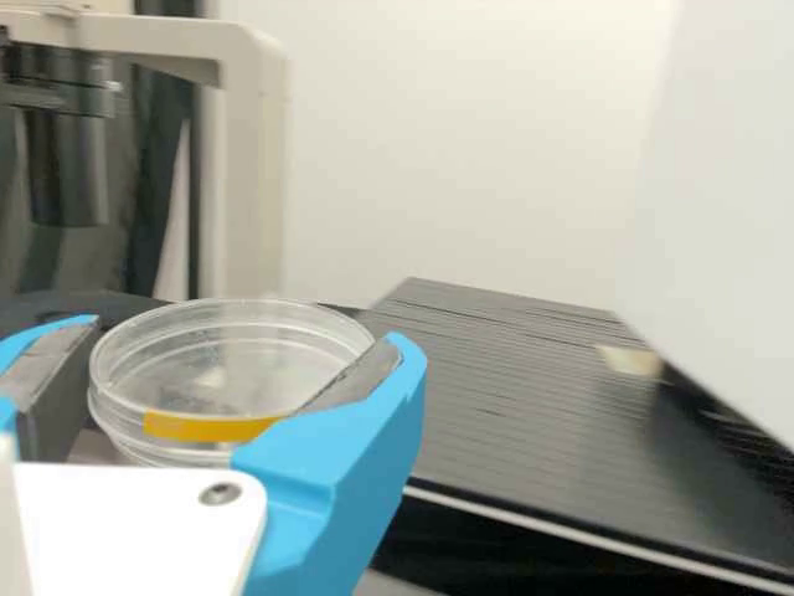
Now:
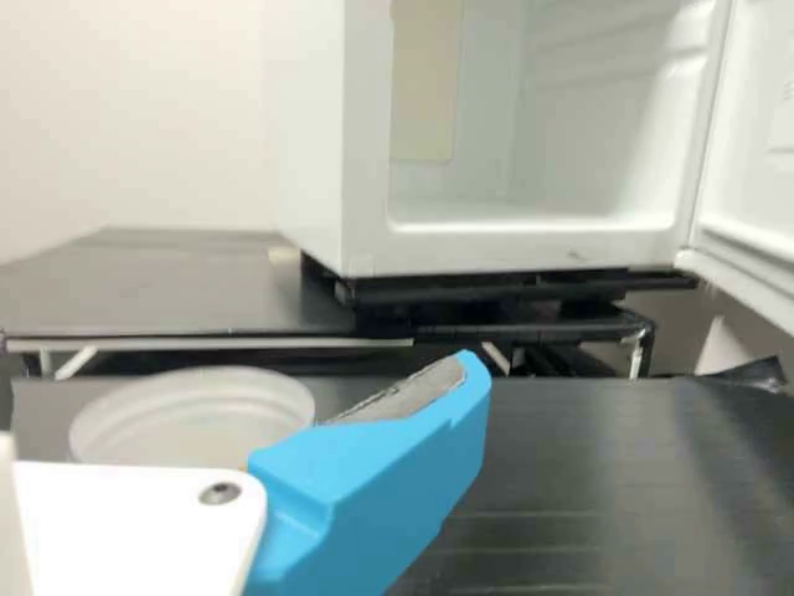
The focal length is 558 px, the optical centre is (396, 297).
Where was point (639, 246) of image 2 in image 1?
out of view
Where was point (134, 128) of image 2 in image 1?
[432, 179]
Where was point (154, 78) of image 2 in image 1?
[461, 131]
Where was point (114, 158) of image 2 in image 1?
[408, 207]
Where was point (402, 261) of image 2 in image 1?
out of view
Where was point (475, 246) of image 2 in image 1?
out of view
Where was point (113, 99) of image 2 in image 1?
[418, 150]
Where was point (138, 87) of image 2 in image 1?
[444, 139]
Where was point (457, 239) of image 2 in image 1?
out of view
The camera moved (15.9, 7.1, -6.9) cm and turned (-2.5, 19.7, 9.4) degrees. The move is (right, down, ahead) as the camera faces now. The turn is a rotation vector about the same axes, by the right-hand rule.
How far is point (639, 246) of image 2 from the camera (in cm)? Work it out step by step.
Match in image 1: out of view, so can't triangulate
Estimated depth ≈ 45.0 cm
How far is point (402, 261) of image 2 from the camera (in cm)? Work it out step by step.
Match in image 1: out of view, so can't triangulate
Estimated depth ≈ 40.5 cm
